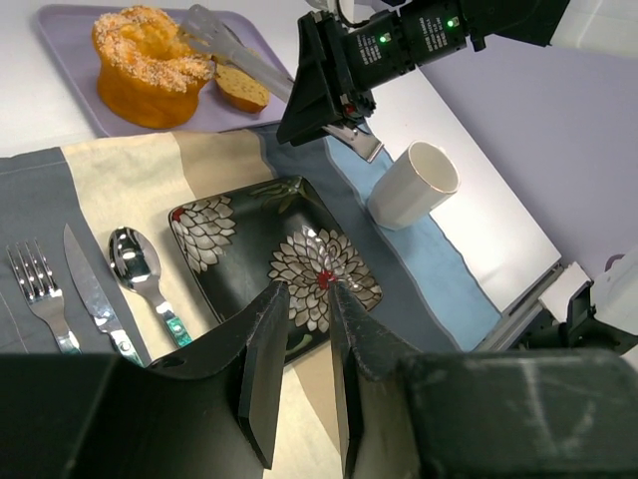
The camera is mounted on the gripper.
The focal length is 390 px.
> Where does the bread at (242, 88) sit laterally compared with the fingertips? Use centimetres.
I'd say 9.9 centimetres to the left.
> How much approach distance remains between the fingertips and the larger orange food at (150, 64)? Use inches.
About 12.3 inches.
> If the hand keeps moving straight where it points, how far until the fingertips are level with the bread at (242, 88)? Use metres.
Looks like 0.410 metres.
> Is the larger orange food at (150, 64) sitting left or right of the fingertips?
Left, I think.
